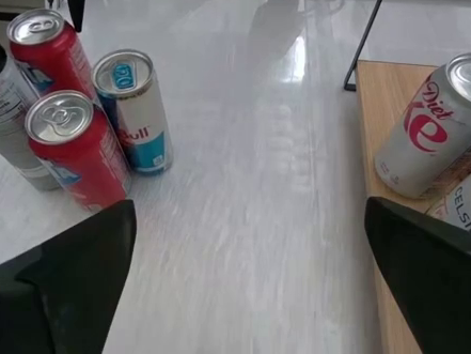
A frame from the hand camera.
> Pulling the red can at (x=73, y=139) toward the side edge of the photo it's farthest from: right or left?
(1) left (2) right
(2)
> To push the slim silver-and-blue aluminium can at (x=125, y=79) away from the gripper, which side of it should your hand go on, right or left, as seen from the camera?
(1) right (2) left
(1)
